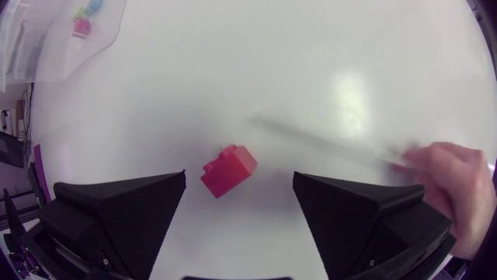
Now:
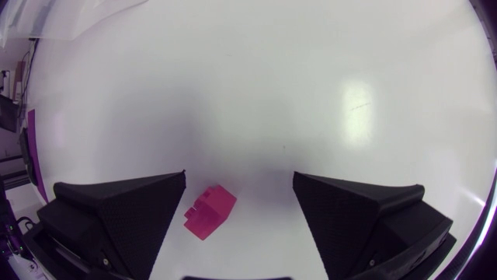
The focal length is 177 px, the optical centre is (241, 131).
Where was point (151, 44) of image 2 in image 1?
[118, 80]
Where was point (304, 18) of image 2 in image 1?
[225, 29]
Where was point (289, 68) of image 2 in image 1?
[215, 79]
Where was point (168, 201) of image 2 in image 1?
on the gripper
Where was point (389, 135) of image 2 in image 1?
[332, 119]
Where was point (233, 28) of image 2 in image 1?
[171, 55]
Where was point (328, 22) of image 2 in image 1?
[248, 26]
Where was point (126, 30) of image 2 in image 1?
[101, 70]
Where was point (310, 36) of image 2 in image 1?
[231, 44]
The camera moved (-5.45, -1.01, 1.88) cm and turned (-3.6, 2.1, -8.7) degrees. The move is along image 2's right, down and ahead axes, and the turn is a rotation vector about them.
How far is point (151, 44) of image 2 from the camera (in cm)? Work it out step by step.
In image 1: (118, 80)
Lens distortion: too large to triangulate
Depth ≈ 14.1 cm
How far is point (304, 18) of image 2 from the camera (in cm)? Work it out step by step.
In image 1: (225, 29)
Lens distortion: too large to triangulate
Depth ≈ 11.4 cm
